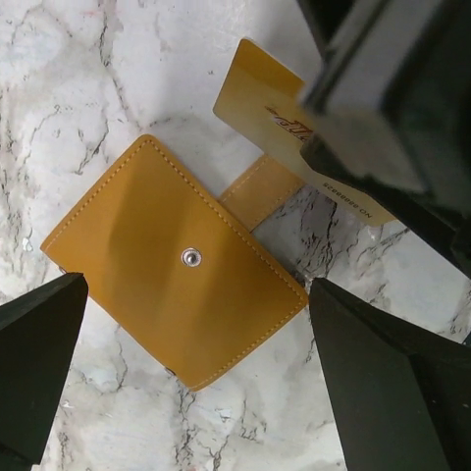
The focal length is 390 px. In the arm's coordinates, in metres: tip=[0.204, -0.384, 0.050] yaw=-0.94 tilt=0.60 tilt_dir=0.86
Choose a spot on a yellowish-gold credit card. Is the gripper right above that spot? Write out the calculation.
Yellowish-gold credit card: at (256, 102)
Going straight down, the gripper lands at: (205, 264)
Gap right in the image: about 0.022 m
Gap up in the image: about 0.068 m
Image right, in the arm's axes = (cos(yaw), sin(yaw)) = (cos(-0.94), sin(-0.94)) = (0.590, -0.808)
Image up, in the arm's axes = (-sin(yaw), cos(yaw)) = (0.808, 0.590)
Move = gap right * image right + gap up * image up = 0.022 * (0.590, -0.808) + 0.068 * (0.808, 0.590) = (0.068, 0.022) m
Target = tip + move = (0.204, -0.384) + (0.068, 0.022) = (0.272, -0.362) m
Distance to move = sqrt(0.068^2 + 0.022^2) = 0.071 m
Lined up (within 0.02 m)? 0.071 >= 0.02, so no
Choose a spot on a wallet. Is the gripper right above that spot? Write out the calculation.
Wallet: at (171, 264)
Going straight down, the gripper lands at: (205, 264)
Gap right in the image: about -0.016 m
Gap up in the image: about -0.001 m
Image right, in the arm's axes = (cos(yaw), sin(yaw)) = (cos(-0.94), sin(-0.94)) = (0.590, -0.808)
Image up, in the arm's axes = (-sin(yaw), cos(yaw)) = (0.808, 0.590)
Move = gap right * image right + gap up * image up = -0.016 * (0.590, -0.808) + (-0.001) * (0.808, 0.590) = (-0.010, 0.012) m
Target = tip + move = (0.204, -0.384) + (-0.010, 0.012) = (0.194, -0.372) m
Distance to move = sqrt((-0.010)^2 + 0.012^2) = 0.016 m
Lined up (within 0.02 m)? 0.016 < 0.02, so yes
